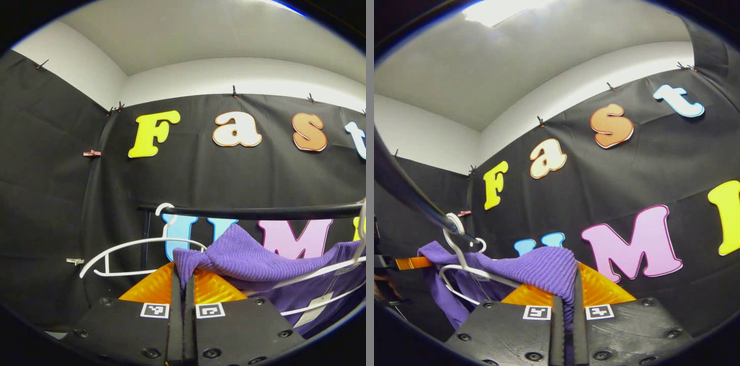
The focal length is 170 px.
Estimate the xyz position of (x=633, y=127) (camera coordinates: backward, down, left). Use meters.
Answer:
(-0.584, -0.265, -0.315)

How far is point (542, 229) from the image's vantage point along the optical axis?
2.261 ft

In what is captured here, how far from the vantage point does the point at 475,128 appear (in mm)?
2193

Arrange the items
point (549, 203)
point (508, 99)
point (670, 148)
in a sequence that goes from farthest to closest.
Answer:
1. point (508, 99)
2. point (549, 203)
3. point (670, 148)

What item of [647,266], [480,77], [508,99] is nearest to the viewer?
[647,266]

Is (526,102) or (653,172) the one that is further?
(526,102)

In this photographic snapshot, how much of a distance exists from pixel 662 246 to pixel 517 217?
669mm

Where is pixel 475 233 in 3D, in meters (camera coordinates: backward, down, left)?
(-0.983, 0.399, 0.580)

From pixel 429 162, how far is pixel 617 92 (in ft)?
6.123

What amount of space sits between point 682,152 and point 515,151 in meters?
0.895

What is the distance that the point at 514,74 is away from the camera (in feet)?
4.988

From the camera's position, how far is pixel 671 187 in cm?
44.1

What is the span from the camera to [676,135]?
0.467 metres

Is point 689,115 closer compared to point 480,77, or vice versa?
point 689,115

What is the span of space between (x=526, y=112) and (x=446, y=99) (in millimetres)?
1247

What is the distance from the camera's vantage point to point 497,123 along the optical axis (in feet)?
6.548

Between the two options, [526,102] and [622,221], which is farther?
[526,102]

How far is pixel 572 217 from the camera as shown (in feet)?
2.049

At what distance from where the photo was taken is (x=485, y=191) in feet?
3.413

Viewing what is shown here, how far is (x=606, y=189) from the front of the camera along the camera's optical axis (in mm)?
577

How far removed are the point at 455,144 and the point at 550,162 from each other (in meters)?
1.675

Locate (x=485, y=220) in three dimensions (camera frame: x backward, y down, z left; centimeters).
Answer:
(-95.7, 27.0, 47.0)

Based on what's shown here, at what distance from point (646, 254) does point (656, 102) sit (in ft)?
2.339
